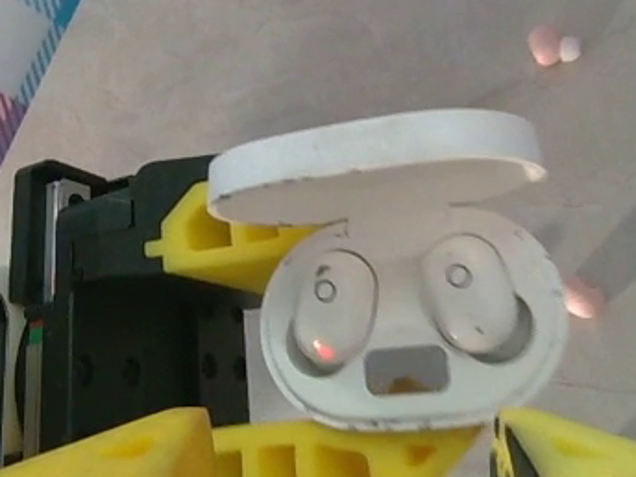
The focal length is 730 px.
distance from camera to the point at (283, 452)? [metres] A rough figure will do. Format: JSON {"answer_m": 0.14}
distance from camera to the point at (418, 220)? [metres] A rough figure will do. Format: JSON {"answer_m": 0.14}
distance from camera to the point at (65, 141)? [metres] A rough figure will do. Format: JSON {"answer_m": 0.60}
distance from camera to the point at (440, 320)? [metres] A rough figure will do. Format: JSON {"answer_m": 0.13}
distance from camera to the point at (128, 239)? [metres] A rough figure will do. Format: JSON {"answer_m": 0.16}
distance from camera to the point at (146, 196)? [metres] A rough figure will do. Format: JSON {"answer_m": 0.16}
